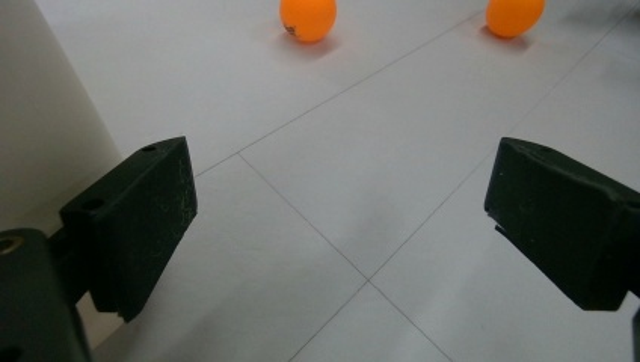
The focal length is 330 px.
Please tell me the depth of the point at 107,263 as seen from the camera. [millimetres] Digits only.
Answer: 62
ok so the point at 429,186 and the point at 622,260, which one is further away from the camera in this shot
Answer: point at 429,186
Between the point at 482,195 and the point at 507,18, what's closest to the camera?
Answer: point at 482,195
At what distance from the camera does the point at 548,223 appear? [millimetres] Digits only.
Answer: 74
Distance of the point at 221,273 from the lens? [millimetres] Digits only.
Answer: 132
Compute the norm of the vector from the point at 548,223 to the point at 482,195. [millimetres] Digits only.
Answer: 100
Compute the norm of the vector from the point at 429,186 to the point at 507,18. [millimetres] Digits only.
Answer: 176
